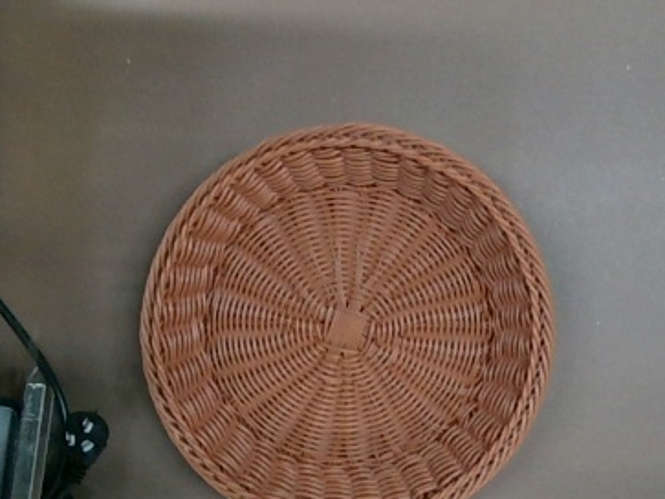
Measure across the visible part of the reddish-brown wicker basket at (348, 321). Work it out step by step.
Physical span ≈ 29.0 cm
Opposite edges: (141, 330), (552, 330)
Span in pixels = 552 − 141 = 411 px
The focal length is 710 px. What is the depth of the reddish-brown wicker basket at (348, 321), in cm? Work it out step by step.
Distance = focal length × physical span / span in pixels = 710 × 29.0 / 411 = 50.1 cm
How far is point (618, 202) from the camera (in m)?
0.55
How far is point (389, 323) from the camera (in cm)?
54.1
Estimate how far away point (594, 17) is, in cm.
53.8
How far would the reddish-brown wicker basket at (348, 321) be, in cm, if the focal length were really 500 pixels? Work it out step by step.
Distance = focal length × physical span / span in pixels = 500 × 29.0 / 411 = 35.3 cm
